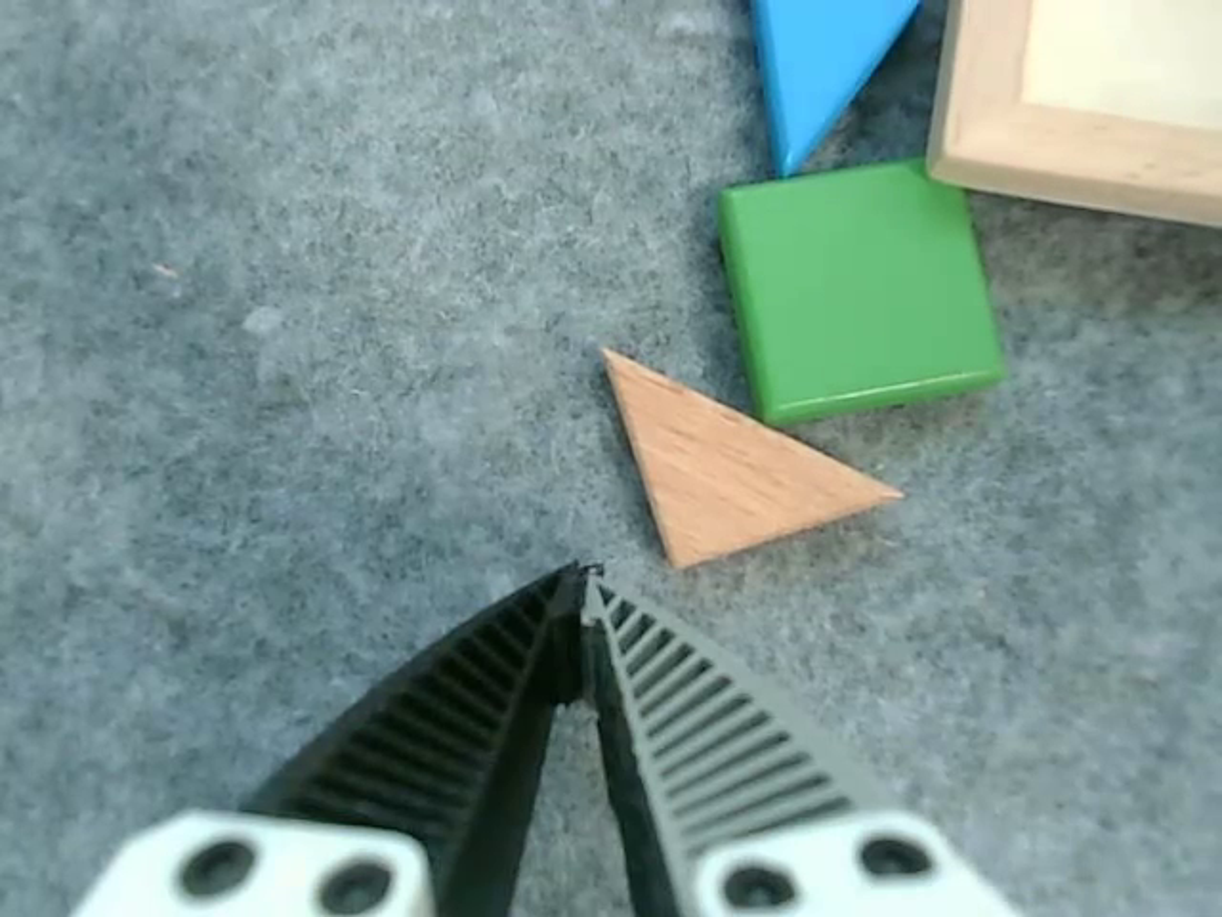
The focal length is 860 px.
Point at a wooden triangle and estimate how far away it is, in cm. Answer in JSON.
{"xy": [736, 469], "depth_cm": 12.6}
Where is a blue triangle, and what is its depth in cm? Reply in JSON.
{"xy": [821, 58], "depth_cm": 12.9}
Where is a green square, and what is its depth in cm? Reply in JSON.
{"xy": [860, 287], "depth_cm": 12.6}
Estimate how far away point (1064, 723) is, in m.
0.129
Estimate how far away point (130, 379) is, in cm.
14.1
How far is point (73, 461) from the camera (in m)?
0.141
